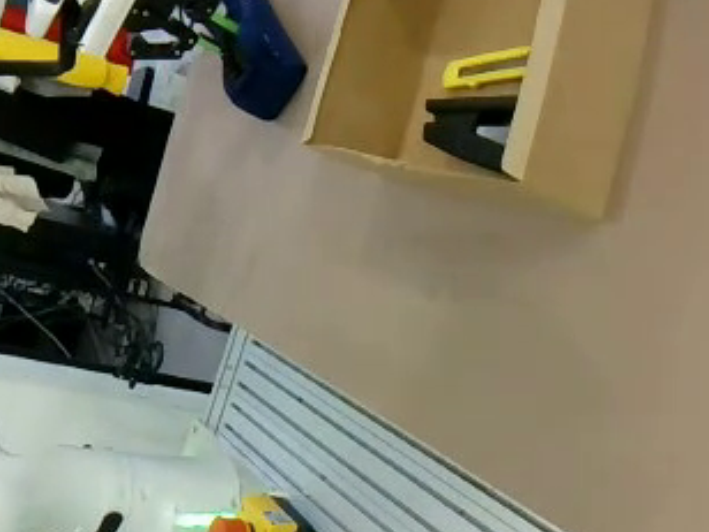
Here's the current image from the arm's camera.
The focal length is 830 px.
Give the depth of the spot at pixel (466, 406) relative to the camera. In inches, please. 23.0 inches
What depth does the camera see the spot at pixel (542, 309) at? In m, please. 0.549 metres
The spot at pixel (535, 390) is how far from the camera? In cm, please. 53.9 centimetres
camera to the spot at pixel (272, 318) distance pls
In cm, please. 80.9 centimetres
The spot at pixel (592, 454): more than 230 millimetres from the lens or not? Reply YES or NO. YES
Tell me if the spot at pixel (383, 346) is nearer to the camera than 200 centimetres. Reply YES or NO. YES
